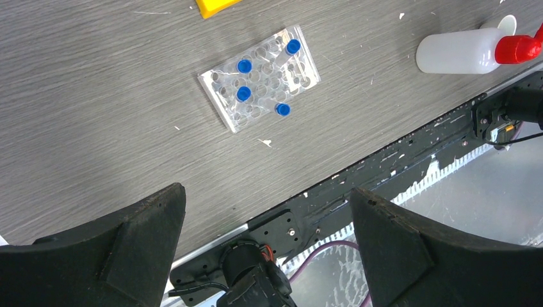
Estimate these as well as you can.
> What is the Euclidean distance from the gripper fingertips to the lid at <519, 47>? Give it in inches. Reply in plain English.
About 14.8 inches straight-line.
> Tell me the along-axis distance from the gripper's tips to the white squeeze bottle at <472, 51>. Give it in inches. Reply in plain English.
Looks like 10.1 inches.
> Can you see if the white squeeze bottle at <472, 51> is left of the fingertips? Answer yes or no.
no
